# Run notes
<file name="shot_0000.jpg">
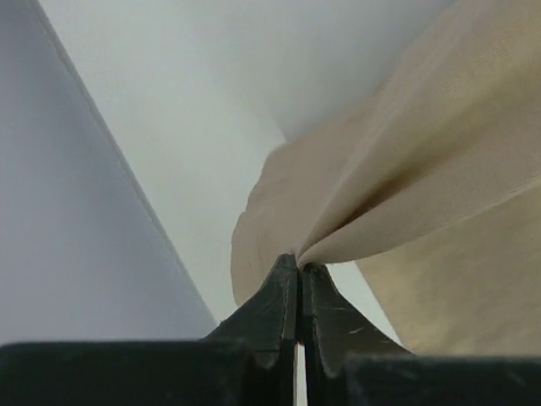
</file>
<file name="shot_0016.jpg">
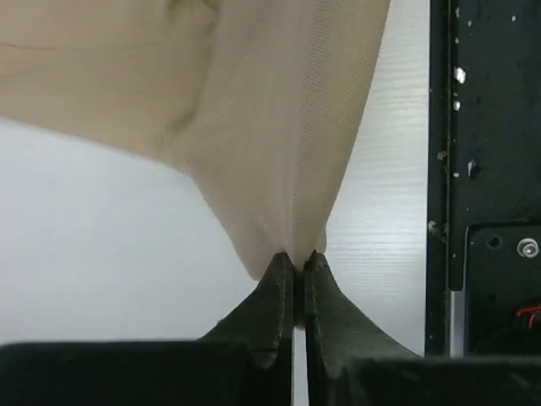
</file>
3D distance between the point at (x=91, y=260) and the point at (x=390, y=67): 25.8 centimeters
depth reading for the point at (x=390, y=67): 27.6 centimeters
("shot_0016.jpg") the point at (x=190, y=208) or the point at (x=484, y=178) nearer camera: the point at (x=484, y=178)
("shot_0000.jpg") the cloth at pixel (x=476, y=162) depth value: 18.1 centimeters
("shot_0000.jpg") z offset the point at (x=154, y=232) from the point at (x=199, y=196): 8.2 centimeters
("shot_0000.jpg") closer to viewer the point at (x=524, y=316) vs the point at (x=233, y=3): the point at (x=524, y=316)
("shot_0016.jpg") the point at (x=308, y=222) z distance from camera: 14.0 centimeters
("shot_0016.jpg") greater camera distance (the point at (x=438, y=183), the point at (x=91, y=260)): the point at (x=91, y=260)
